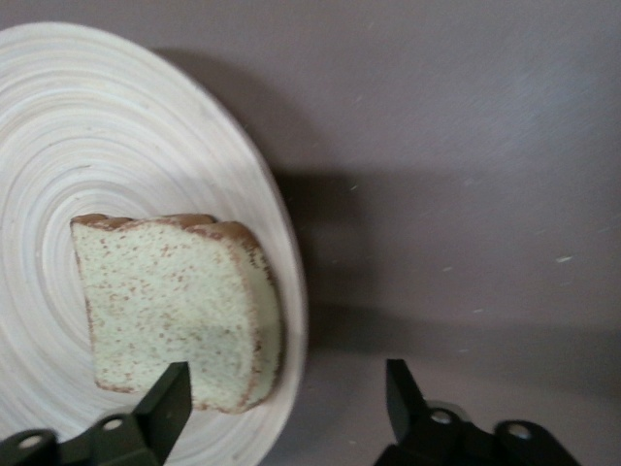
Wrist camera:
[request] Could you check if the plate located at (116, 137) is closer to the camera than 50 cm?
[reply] yep
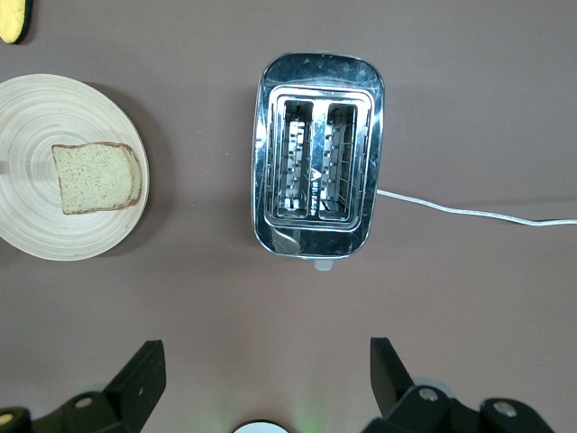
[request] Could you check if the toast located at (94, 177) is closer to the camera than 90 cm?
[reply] yep
